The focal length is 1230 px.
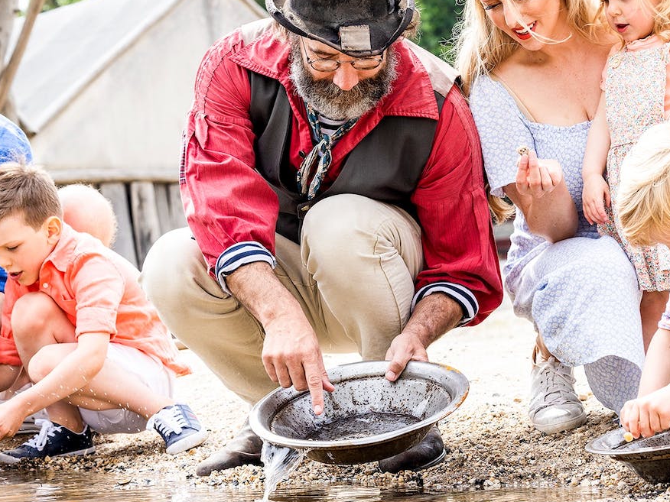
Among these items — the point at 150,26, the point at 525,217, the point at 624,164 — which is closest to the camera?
the point at 624,164

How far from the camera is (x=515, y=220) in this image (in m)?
3.81

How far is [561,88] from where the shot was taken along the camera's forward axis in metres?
3.42

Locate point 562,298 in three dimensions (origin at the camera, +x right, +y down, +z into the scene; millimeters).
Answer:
(570, 119, 3113)

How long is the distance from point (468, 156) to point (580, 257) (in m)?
0.39

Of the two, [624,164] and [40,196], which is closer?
[624,164]

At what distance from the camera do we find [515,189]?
10.6 feet

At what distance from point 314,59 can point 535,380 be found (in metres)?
1.19

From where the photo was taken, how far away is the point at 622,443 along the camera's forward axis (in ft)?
8.99

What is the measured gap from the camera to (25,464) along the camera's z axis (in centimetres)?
383

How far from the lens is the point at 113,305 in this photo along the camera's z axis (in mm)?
3649

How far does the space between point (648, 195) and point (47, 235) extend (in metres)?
1.84

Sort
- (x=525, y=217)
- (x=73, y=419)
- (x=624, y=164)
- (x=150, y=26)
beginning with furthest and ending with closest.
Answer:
(x=150, y=26)
(x=73, y=419)
(x=525, y=217)
(x=624, y=164)

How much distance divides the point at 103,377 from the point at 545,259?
1.44m

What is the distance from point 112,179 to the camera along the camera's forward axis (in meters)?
9.46

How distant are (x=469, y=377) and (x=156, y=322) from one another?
112 centimetres

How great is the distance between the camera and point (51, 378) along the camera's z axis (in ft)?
11.5

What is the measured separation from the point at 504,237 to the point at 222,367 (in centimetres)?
1220

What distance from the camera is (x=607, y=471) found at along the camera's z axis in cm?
289

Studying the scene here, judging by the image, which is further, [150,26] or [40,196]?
[150,26]

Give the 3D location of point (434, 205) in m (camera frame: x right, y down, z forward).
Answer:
(0.26, -0.12, 3.27)

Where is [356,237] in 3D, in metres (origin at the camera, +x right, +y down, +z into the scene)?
(0.05, -0.03, 3.10)

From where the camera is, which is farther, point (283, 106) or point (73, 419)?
point (73, 419)
